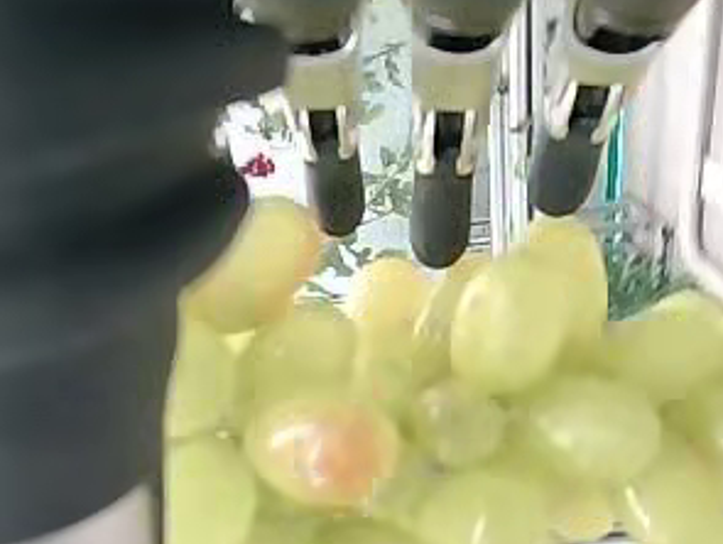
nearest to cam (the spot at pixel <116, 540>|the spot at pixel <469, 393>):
spot at pixel <116, 540>
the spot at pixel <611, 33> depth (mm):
132
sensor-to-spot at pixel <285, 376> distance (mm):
140
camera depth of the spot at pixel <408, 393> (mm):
141
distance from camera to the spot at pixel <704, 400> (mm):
140
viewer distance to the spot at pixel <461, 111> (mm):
166
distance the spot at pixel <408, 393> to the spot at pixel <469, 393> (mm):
11
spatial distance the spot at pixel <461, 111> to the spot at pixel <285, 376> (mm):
67
